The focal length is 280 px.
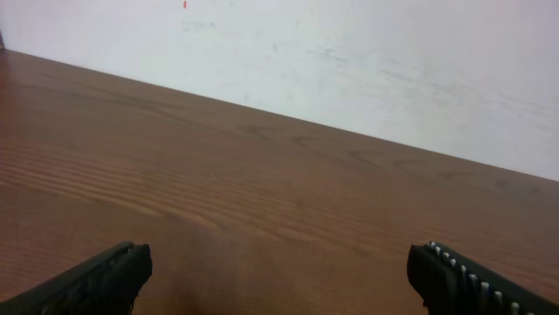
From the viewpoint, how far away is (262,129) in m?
0.54

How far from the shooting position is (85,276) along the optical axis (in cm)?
7.0

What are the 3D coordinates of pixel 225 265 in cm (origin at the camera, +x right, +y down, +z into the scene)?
(-5.5, 10.6, 27.9)

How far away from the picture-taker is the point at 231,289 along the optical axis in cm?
26.0

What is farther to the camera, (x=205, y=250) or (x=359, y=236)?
(x=359, y=236)

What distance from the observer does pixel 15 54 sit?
1.822 ft

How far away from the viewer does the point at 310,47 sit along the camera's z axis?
1.795 ft

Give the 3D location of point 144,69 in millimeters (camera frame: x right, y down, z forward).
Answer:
(-280, -180, 575)

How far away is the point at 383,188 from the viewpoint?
1.537ft

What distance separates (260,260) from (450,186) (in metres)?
0.42

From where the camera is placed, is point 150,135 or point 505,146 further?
point 505,146

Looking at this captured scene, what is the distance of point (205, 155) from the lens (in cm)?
42.7

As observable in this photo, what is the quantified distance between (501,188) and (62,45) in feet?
3.06

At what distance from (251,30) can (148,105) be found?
0.23 meters

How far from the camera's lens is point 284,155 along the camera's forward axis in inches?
18.97

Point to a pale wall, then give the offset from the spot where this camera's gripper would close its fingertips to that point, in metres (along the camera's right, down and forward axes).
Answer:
(350,60), offset (0.137, -0.225, 0.463)

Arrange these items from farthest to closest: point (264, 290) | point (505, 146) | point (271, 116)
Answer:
point (505, 146) > point (271, 116) > point (264, 290)

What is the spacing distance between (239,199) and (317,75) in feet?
1.08
